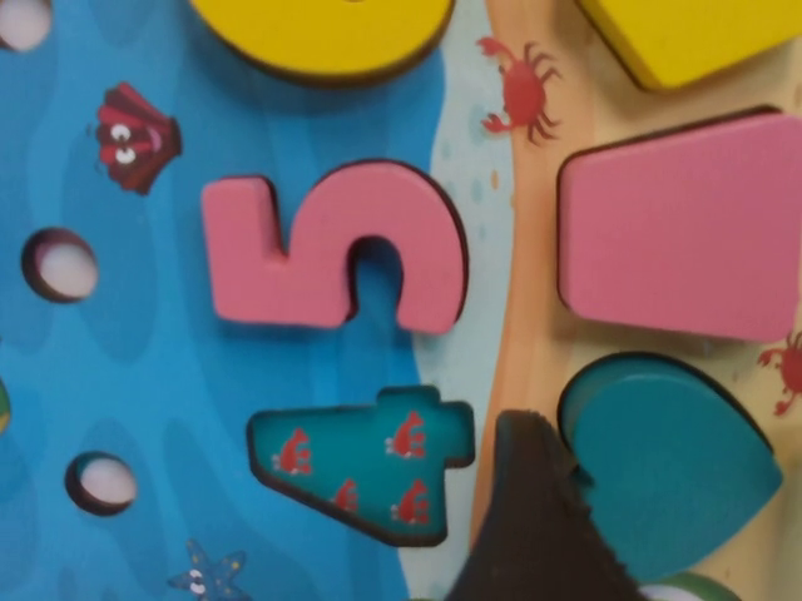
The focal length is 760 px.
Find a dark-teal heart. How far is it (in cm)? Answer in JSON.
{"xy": [671, 457], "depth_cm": 11.8}
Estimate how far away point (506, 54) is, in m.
0.110
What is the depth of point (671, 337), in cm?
12.0
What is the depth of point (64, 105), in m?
0.115
